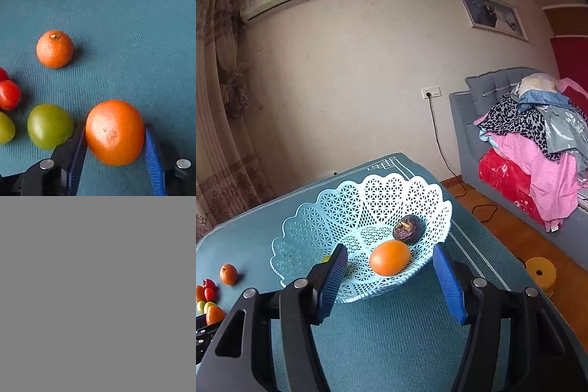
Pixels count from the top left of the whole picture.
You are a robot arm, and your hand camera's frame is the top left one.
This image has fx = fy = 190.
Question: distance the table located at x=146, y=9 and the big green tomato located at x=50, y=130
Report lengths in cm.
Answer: ~22.0 centimeters

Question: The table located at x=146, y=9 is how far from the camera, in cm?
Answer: ~24.9 centimeters

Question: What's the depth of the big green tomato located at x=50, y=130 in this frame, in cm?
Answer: ~12.8 centimeters

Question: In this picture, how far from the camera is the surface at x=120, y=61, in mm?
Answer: ~194 millimeters

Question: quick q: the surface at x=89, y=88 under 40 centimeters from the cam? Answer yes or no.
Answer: Yes

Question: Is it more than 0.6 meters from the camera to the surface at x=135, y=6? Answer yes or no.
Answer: No

